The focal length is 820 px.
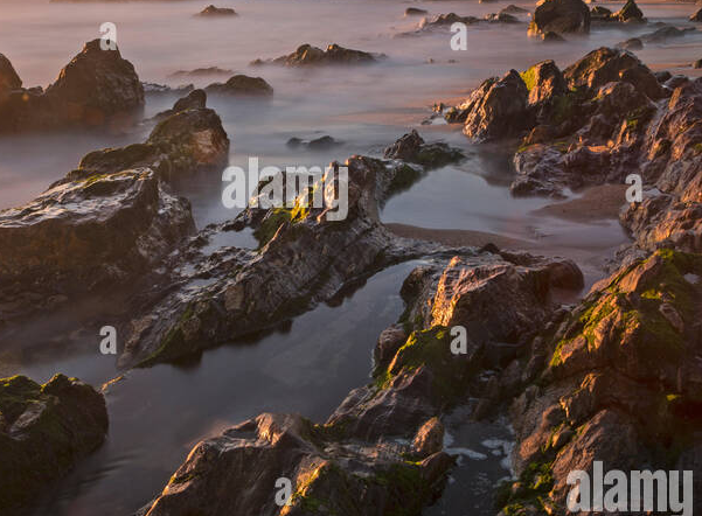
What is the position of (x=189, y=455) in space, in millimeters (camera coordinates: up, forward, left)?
(-1663, 6840, 1362)

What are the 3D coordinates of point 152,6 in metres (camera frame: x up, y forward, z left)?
(23.44, 74.72, 18.52)

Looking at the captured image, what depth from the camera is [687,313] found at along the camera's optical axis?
7903 mm

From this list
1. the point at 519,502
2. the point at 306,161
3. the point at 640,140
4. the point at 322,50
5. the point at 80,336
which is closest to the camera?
the point at 519,502

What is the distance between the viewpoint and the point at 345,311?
37.3 feet

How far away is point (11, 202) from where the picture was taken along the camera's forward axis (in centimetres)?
1760

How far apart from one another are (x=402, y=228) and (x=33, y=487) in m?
8.40

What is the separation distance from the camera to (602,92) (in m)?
19.2

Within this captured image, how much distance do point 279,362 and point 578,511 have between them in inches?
179

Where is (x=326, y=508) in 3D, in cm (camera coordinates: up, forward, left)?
(-183, 603, 19)

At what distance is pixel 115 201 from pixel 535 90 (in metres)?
12.2

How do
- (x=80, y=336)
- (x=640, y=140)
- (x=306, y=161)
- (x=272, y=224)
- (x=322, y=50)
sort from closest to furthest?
1. (x=80, y=336)
2. (x=272, y=224)
3. (x=640, y=140)
4. (x=306, y=161)
5. (x=322, y=50)

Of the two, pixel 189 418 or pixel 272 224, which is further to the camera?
pixel 272 224

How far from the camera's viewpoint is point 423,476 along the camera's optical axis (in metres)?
7.23

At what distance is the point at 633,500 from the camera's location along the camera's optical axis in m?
6.67

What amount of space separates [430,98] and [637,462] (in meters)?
21.9

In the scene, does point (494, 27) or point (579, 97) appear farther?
point (494, 27)

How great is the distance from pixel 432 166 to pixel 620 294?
10.5 m

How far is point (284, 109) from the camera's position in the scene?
90.4ft

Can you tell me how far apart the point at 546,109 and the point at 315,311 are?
37.0 feet

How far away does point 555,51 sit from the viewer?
114 feet

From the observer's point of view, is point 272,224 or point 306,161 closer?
point 272,224

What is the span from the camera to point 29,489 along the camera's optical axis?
24.6 ft
